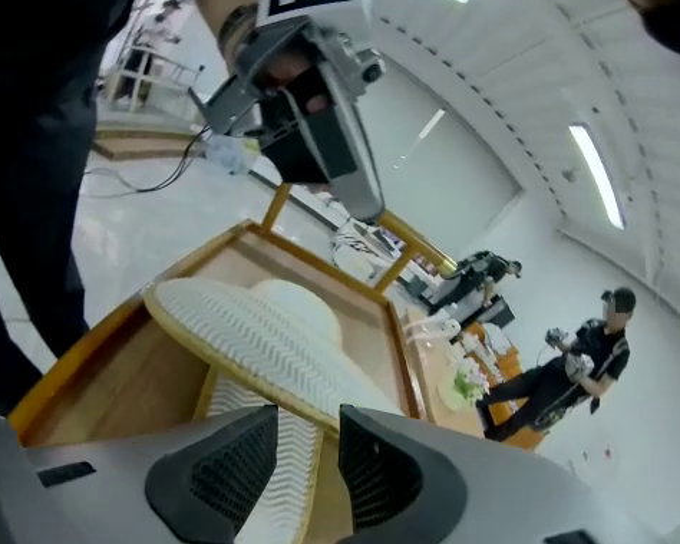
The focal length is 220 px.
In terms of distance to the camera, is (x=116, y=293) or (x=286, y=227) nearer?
(x=116, y=293)

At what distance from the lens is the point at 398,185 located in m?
3.27

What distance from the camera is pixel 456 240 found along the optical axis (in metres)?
3.52

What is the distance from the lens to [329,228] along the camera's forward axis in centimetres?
333.2

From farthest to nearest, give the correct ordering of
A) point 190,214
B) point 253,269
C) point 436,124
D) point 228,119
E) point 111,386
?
1. point 436,124
2. point 190,214
3. point 253,269
4. point 228,119
5. point 111,386

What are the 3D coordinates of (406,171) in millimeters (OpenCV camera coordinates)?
(1014, -1504, 3182)

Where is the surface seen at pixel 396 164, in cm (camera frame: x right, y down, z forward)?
(86.3, -160.1, 315.5)

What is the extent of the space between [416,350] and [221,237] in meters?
0.96

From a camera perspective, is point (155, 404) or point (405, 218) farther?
point (405, 218)

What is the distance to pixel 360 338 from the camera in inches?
11.12

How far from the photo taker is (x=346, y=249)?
2457 millimetres

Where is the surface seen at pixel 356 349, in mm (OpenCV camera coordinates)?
(22, 94, 257)

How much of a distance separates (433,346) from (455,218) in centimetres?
293.4

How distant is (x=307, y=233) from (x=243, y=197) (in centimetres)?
87.5

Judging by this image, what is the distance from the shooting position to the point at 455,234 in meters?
3.48

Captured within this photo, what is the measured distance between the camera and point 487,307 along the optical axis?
3.06m

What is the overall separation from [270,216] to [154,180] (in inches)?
74.77

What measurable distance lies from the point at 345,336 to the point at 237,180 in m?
2.82

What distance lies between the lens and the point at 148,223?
1.04 m

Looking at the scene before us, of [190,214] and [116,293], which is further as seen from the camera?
[190,214]

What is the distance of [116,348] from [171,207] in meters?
1.69

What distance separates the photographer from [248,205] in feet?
6.82

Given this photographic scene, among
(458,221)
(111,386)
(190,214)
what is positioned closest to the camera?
(111,386)
